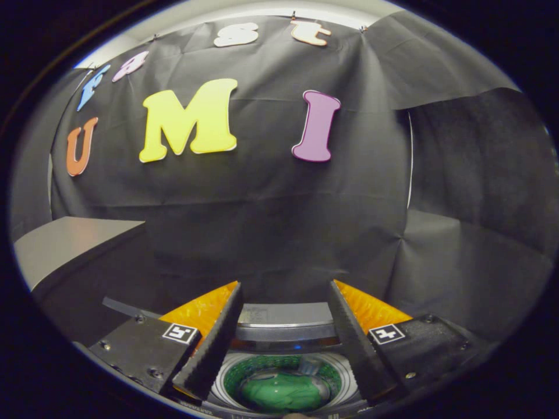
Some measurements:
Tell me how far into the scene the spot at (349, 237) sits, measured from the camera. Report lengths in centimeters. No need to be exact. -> about 68 centimeters
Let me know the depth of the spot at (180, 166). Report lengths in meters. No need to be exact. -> about 0.54 meters
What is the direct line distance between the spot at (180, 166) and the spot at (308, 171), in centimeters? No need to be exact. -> about 43 centimeters
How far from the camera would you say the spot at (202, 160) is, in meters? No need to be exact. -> about 0.55 meters
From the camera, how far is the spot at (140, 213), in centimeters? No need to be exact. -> about 57 centimeters
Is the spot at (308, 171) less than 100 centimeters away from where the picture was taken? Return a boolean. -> true
